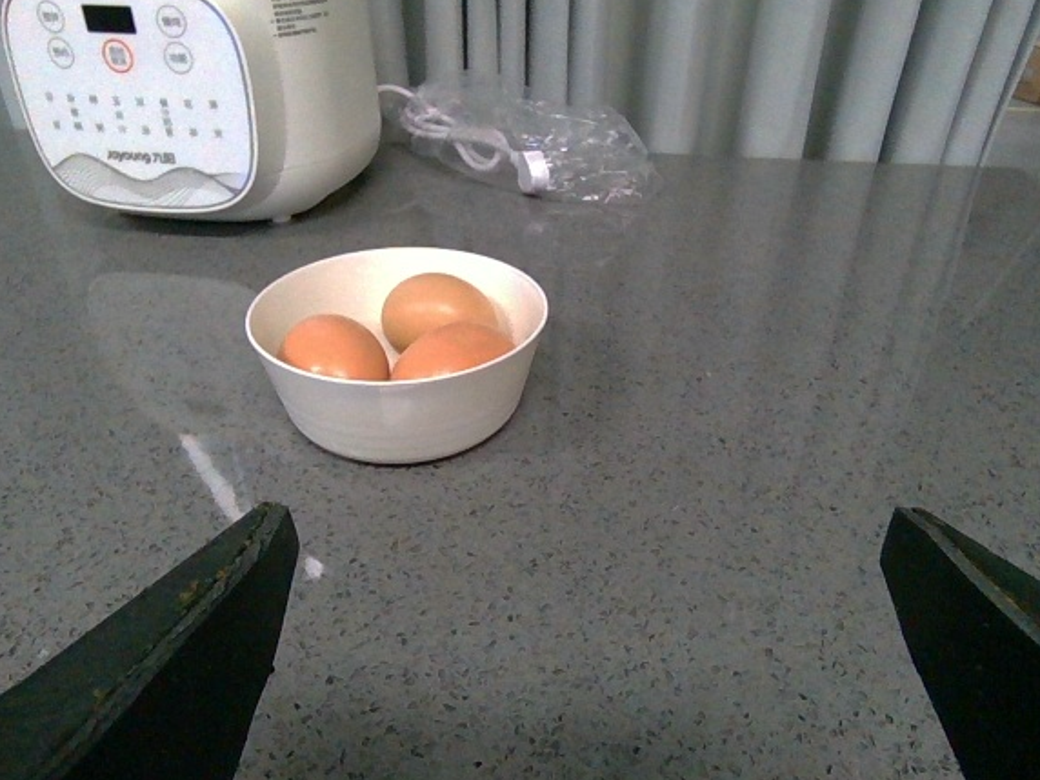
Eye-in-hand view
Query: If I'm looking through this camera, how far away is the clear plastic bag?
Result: Estimated at 24.2 inches.
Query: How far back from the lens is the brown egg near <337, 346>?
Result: About 10.7 inches.
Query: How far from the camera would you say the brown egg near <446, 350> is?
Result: 10.7 inches, roughly.
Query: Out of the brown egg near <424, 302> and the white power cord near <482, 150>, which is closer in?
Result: Going with the brown egg.
